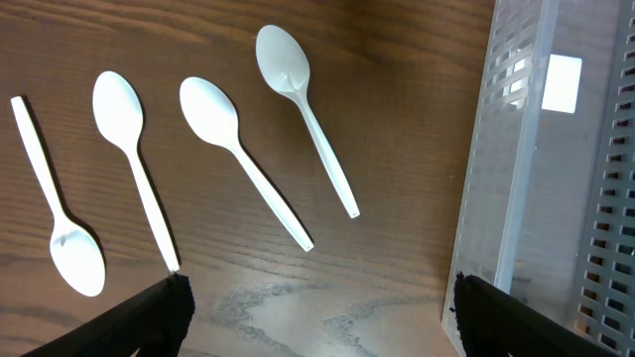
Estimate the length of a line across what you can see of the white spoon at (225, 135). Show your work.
True size ≈ 15.0 cm
Endpoints: (187, 78), (291, 234)
Apparent size = √((291 − 187)² + (234 − 78)²) = 187 px
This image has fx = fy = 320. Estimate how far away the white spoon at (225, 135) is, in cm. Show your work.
Depth = focal length × true size ÷ apparent size = 320 × 15.0 ÷ 187 = 25.7 cm
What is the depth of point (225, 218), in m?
0.260
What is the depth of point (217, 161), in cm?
25.9
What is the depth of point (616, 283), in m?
0.234
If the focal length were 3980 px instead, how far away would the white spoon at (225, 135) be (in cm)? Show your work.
Depth = focal length × true size ÷ apparent size = 3980 × 15.0 ÷ 187 = 319.3 cm
